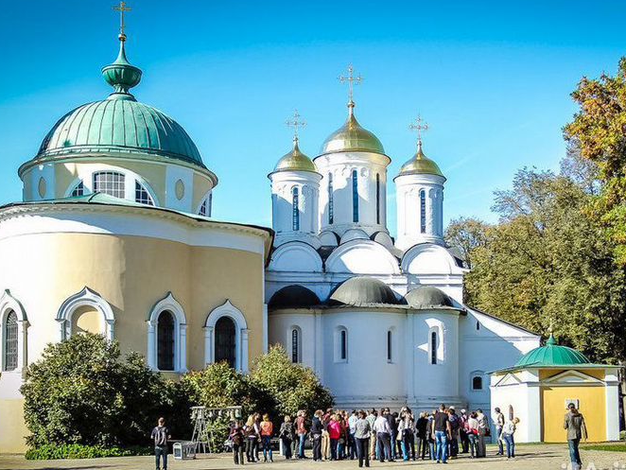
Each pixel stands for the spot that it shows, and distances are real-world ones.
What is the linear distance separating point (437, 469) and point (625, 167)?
328 inches

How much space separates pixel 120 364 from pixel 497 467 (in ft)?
40.3

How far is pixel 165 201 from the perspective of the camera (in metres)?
37.7

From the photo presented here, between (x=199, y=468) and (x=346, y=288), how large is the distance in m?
21.5

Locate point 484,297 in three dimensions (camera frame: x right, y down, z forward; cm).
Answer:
(854, 311, 5159)

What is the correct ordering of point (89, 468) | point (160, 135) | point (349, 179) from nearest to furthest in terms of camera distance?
point (89, 468) → point (160, 135) → point (349, 179)

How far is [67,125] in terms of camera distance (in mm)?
38608

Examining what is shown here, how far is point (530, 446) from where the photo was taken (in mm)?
30805

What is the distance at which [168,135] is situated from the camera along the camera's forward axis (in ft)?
127

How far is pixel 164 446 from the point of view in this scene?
2280cm

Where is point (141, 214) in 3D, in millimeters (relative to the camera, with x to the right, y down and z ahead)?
(-5563, -674, 33641)

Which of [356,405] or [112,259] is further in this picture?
[356,405]

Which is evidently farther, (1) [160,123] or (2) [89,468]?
(1) [160,123]

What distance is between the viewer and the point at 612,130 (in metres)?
24.3

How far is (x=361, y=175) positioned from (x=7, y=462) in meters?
28.2

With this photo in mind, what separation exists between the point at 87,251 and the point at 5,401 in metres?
5.31

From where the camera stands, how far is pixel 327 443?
86.7 feet

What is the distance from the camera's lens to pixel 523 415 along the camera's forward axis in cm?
3317

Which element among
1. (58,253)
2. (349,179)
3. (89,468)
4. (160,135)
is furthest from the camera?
(349,179)

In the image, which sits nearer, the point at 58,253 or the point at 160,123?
the point at 58,253

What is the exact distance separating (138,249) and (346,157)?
19733mm

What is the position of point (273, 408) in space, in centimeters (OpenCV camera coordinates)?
(-126, 557, 3334)

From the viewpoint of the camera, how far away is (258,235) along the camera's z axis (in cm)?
3791
